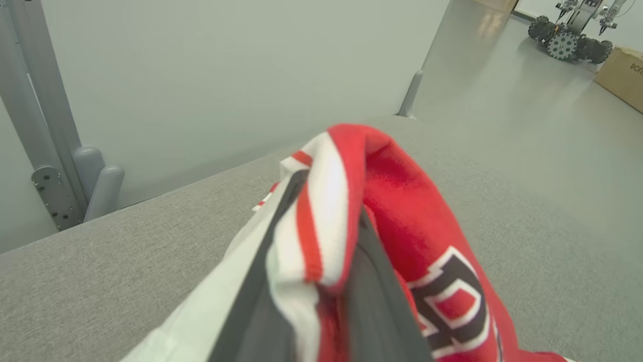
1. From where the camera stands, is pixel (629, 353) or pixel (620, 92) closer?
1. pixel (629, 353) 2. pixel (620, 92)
1
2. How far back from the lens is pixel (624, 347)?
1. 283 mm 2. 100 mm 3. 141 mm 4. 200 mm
1
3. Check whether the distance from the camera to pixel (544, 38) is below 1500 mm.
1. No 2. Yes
1
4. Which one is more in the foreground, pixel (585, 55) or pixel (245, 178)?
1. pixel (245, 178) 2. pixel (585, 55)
1
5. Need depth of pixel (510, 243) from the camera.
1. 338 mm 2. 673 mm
1
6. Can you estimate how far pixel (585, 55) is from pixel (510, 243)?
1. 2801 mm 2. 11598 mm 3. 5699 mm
1
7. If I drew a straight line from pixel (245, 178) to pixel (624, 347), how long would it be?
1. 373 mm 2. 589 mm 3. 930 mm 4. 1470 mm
1
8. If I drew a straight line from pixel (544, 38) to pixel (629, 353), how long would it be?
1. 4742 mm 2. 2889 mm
2
